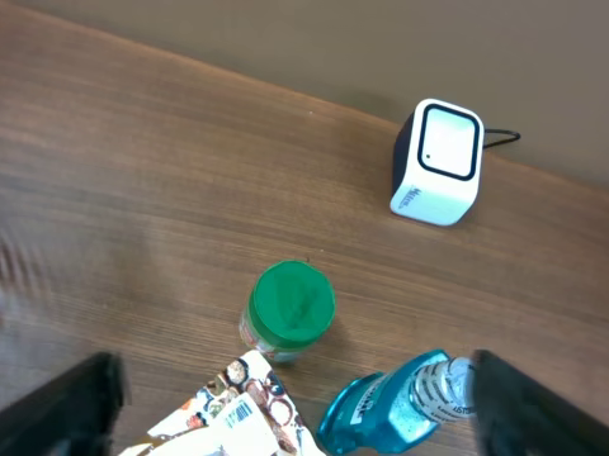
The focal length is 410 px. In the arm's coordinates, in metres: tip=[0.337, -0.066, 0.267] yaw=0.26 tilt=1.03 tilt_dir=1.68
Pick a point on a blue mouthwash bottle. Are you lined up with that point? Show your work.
Blue mouthwash bottle: pixel (388, 411)
Where the gripper would land, going straight down: (205, 448)
Error right in the image: about 0.098 m
Error up in the image: about 0.015 m
Image right, in the arm's axes = (cos(yaw), sin(yaw)) = (cos(0.26), sin(0.26)) = (0.966, 0.257)
Image up, in the arm's axes = (-sin(yaw), cos(yaw)) = (-0.257, 0.966)
Move = error right * image right + error up * image up = 0.098 * (0.966, 0.257) + 0.015 * (-0.257, 0.966) = (0.091, 0.040) m
New position = tip + move = (0.337, -0.066) + (0.091, 0.040) = (0.428, -0.026) m
Distance to move = sqrt(0.091^2 + 0.040^2) = 0.099 m
Lined up (within 0.02 m)? 0.099 >= 0.02, so no
